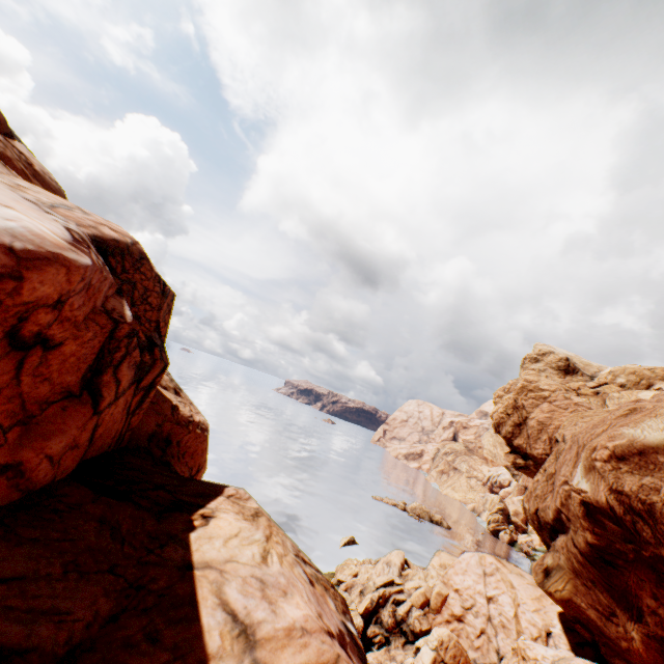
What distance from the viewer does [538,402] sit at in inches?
2157

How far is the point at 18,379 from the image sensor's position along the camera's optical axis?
7.32 meters

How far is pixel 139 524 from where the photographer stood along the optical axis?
8625mm

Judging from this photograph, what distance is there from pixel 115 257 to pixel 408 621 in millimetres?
36029

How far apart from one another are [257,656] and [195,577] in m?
2.10

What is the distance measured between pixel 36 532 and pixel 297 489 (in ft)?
201

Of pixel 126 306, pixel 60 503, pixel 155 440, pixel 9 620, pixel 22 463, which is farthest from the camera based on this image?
pixel 155 440

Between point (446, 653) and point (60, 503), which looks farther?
point (446, 653)

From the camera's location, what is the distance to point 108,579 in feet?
22.2

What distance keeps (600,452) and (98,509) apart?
22.8 metres

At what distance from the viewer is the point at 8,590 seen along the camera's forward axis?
216 inches

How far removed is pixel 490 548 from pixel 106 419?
8052 cm

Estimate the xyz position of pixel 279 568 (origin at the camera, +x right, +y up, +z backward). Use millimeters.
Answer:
(-1382, -6226, -8758)

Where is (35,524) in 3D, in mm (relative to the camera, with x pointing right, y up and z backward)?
(-6235, -4051, -6988)

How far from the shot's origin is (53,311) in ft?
23.7

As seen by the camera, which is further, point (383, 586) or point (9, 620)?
point (383, 586)

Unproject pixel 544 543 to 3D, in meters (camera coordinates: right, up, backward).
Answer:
(16.56, -16.47, -25.91)

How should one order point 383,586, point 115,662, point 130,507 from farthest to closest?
point 383,586, point 130,507, point 115,662

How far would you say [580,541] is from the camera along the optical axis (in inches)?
744

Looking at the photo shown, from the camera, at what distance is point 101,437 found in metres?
10.7

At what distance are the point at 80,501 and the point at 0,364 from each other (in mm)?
3967

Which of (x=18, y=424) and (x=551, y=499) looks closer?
(x=18, y=424)

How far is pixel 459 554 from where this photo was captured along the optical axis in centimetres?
5847
